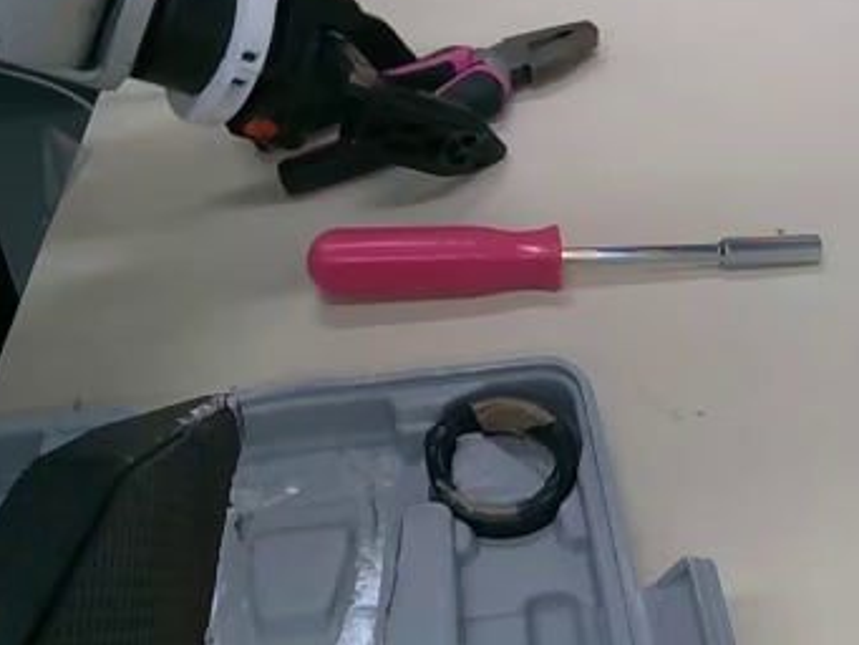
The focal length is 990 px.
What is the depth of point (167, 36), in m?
0.334
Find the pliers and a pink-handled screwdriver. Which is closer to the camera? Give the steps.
Pliers: at (416, 117), depth ≈ 38.0 cm
Pink-handled screwdriver: at (366, 263), depth ≈ 34.5 cm
Comparison: 34.5 < 38.0
Closer to the camera: pink-handled screwdriver
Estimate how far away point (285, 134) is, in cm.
37.8
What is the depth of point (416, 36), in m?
0.481
